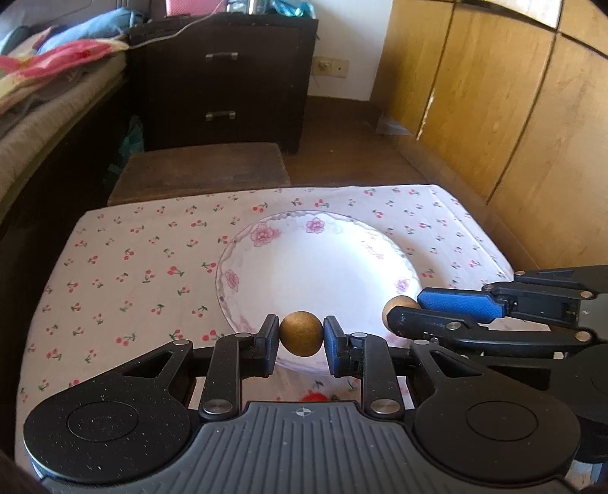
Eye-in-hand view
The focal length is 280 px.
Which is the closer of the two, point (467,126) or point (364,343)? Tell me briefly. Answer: Point (364,343), by the look of it.
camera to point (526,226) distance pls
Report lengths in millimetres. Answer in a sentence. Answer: I'd say 598 mm.
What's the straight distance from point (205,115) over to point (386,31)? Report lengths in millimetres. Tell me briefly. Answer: About 936 mm, straight-line.
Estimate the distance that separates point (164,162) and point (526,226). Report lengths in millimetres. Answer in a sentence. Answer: The distance is about 861 mm.
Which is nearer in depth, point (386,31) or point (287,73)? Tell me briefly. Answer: Going with point (287,73).
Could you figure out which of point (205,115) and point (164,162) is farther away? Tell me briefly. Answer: Point (205,115), by depth.
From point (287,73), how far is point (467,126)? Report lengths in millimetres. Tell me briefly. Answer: Roughly 593 mm in a straight line.
